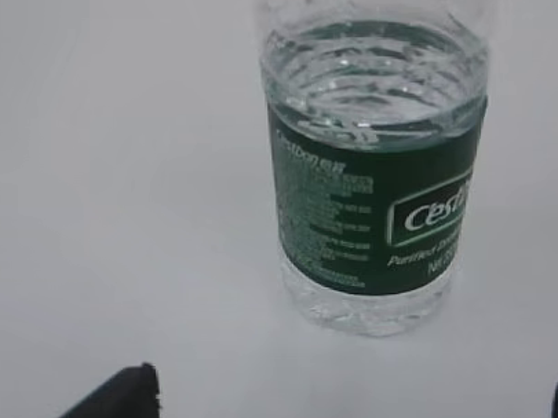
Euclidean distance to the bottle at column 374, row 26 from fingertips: 3 inches.
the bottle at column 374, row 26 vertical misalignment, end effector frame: Up by 2 inches.
